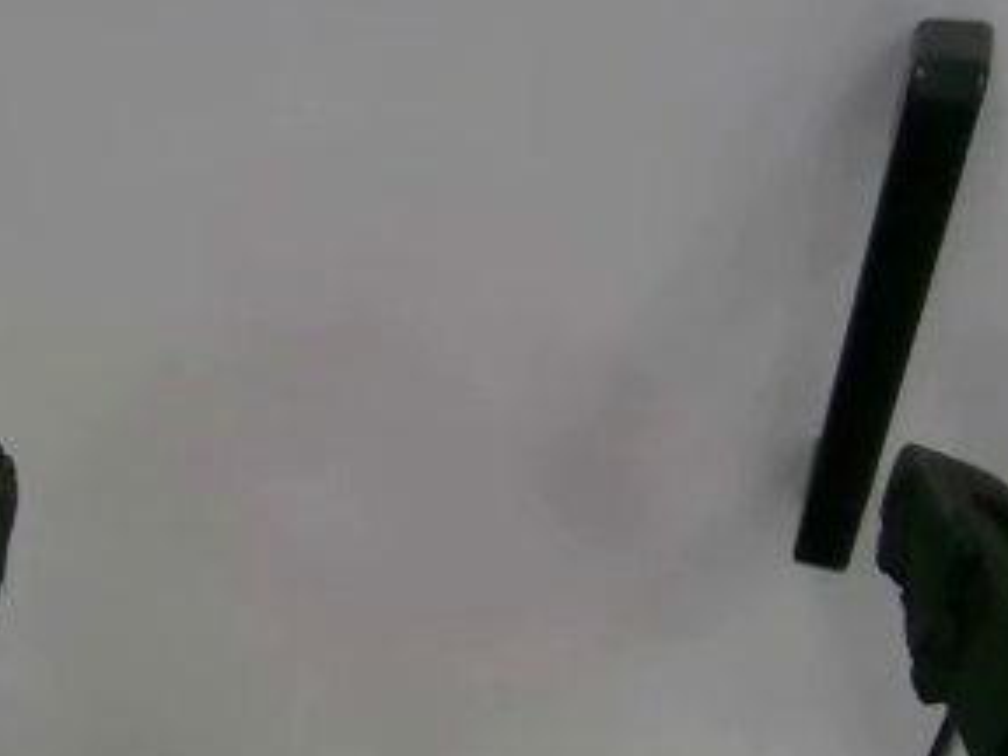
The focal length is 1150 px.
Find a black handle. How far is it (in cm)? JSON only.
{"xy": [946, 82], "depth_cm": 17.8}
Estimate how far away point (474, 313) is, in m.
0.26
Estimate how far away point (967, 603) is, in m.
0.11
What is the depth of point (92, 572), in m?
0.37
